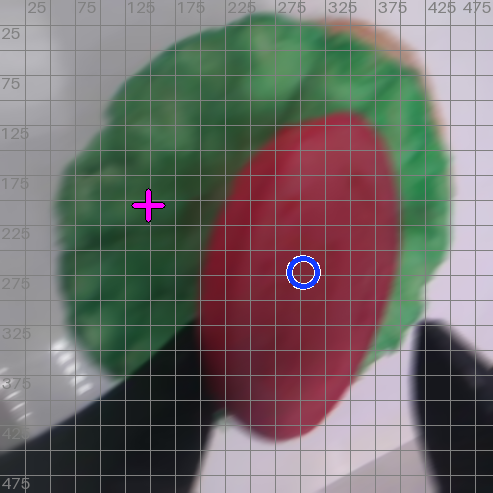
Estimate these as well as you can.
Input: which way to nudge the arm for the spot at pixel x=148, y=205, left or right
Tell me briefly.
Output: Hmm, left.
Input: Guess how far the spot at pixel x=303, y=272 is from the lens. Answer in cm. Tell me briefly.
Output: 11.1 cm.
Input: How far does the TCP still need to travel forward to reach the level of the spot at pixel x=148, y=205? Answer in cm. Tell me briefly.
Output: 1.5 cm ahead.
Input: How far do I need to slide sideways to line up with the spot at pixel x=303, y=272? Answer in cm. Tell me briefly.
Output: Looks like 0.3 cm left.
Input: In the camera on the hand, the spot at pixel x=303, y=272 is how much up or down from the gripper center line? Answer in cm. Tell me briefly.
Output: Approximately 1.9 cm up.
